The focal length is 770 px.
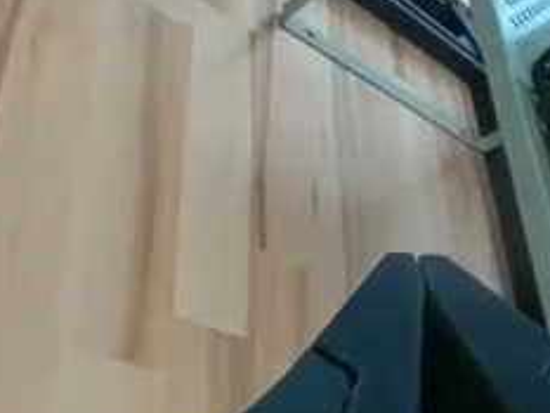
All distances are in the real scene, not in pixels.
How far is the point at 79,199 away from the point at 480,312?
0.273 m

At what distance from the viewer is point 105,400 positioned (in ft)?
0.994

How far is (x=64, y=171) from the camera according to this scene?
13.26 inches

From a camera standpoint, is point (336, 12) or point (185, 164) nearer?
point (185, 164)

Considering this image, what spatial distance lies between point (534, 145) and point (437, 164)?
26.7 cm

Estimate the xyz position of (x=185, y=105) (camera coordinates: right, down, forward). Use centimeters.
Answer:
(-4.6, -5.4, 40.7)

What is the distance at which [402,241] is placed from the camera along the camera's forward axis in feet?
1.604

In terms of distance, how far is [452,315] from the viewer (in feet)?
0.273

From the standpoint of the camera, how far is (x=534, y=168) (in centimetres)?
29.6

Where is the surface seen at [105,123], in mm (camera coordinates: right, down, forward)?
(-78, -39, 364)

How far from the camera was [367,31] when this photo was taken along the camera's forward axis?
58.4cm

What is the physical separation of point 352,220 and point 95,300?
189mm

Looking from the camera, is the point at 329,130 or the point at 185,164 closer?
the point at 185,164

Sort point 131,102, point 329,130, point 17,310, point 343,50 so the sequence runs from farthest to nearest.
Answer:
1. point 343,50
2. point 329,130
3. point 131,102
4. point 17,310

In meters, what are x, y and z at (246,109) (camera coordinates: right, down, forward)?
(-0.015, -0.056, 0.440)

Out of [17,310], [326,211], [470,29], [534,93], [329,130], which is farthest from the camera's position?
[470,29]

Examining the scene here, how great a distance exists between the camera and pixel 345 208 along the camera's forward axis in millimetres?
462

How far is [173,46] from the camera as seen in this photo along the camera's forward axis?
421 millimetres

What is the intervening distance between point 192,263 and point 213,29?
0.522 ft

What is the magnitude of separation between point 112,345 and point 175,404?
0.118ft

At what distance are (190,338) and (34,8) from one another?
0.558 feet

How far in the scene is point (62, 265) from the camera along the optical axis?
316 millimetres

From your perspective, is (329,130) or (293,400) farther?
(329,130)
